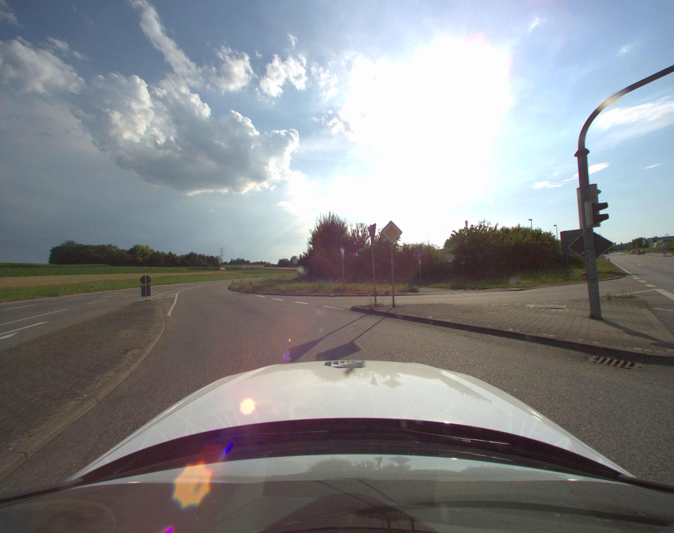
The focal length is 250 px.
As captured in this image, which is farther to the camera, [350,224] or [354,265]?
[350,224]

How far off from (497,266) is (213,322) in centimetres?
2497

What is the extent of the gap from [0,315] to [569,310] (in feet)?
87.3

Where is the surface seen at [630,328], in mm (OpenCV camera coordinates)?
(6086, 1323, 5312)

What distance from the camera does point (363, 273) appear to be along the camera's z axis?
26.8m

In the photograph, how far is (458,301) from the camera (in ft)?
35.3

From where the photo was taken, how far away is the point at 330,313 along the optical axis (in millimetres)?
9116

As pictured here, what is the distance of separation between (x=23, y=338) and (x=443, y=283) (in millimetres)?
23610

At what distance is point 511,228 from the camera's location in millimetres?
29893

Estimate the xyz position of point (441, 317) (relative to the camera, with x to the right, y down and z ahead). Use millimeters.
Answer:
(2763, 1414, 6947)

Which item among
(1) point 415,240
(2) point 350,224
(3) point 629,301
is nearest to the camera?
(3) point 629,301

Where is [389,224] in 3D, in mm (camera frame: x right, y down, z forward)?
(1724, -1448, 9156)

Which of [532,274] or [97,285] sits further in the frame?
[97,285]

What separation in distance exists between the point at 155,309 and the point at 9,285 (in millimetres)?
42195

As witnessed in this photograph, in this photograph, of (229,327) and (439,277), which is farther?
(439,277)

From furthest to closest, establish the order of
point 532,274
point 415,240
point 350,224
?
point 350,224 > point 415,240 > point 532,274

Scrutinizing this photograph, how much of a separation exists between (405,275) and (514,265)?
36.5 ft

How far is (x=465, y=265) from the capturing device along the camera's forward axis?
23.9m

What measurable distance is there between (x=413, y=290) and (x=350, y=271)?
12517 mm

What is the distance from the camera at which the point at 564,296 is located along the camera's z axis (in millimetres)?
10714

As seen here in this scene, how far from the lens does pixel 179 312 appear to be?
11731 mm

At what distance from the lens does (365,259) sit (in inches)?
1009

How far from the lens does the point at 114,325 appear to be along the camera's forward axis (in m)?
8.42
